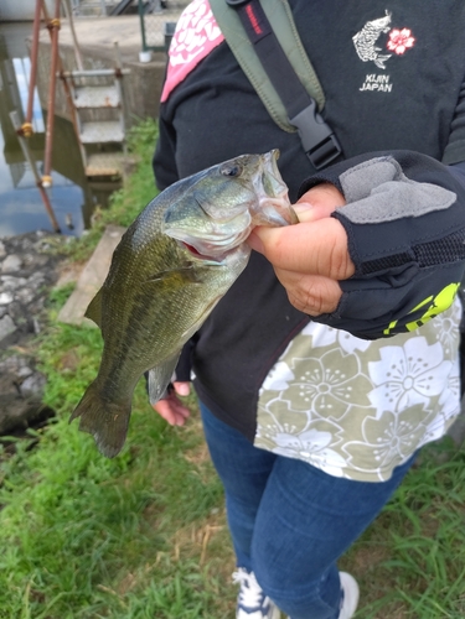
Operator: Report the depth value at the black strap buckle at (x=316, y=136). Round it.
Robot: 76 cm
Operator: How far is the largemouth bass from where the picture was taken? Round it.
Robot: 70 cm
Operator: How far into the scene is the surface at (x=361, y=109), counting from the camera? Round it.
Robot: 76 cm
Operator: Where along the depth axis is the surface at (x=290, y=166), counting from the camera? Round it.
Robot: 79 cm
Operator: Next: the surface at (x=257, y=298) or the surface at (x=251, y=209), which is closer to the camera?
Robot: the surface at (x=251, y=209)
